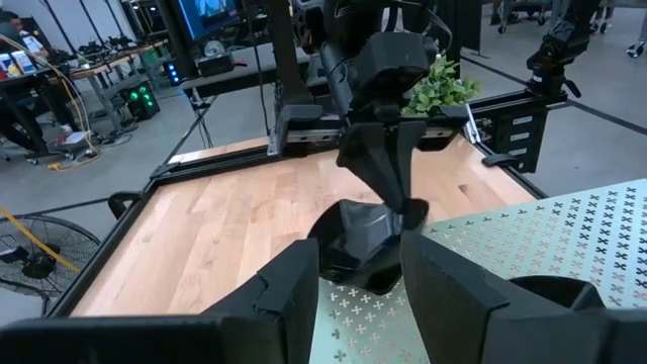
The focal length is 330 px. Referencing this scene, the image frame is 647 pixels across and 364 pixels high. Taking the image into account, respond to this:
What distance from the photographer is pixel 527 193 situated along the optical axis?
1.700 ft

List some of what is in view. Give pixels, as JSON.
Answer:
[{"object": "held plate", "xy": [360, 243]}]

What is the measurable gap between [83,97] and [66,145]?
0.887m

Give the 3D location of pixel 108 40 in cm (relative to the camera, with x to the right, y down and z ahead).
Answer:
(-317.5, -210.9, 473.0)

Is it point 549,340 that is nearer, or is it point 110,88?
point 549,340

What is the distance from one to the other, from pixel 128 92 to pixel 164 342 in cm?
581.1

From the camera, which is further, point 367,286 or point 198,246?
point 198,246

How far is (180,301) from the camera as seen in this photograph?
0.460 metres

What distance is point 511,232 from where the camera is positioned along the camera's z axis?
27.1 cm

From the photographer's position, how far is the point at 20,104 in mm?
3767

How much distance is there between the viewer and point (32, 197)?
3232mm

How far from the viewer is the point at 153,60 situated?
5.425 meters

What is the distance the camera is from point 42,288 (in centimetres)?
162.8

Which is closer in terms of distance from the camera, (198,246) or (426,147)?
(426,147)

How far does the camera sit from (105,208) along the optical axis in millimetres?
2730

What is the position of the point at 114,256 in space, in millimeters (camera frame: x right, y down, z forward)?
(-379, 127, 582)

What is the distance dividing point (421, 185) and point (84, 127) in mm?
5235

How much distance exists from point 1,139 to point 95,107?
47.44 inches
